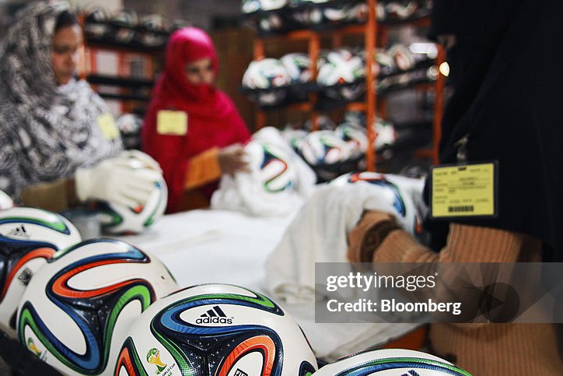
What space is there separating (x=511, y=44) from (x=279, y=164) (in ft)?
4.34

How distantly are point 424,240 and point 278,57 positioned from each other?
472 centimetres

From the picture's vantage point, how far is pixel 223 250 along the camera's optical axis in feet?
5.66

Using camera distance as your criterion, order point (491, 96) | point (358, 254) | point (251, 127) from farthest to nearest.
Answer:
point (251, 127) → point (358, 254) → point (491, 96)

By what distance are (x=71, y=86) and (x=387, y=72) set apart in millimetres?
2784

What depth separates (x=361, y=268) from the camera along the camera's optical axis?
48.5 inches

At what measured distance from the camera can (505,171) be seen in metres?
1.00

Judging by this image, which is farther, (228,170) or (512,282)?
(228,170)

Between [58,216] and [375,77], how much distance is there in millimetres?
3458

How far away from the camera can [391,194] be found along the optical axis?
52.4 inches

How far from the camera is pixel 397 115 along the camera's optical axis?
267 inches

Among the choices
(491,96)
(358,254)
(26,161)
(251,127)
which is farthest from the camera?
(251,127)

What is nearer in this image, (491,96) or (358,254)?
(491,96)

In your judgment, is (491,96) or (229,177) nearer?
(491,96)

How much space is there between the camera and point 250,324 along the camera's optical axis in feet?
2.53

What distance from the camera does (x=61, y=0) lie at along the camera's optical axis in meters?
2.43

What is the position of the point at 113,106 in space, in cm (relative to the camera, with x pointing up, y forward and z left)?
(78, 536, 160)

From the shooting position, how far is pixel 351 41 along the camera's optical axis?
21.6 feet

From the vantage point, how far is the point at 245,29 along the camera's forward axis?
7.31m

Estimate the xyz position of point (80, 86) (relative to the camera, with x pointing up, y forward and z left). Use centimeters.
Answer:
(45, 245, 88)

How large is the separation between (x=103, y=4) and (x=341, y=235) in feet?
14.5

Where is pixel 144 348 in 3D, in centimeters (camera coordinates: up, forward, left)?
(-23, 78, 19)

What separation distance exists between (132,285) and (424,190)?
69cm
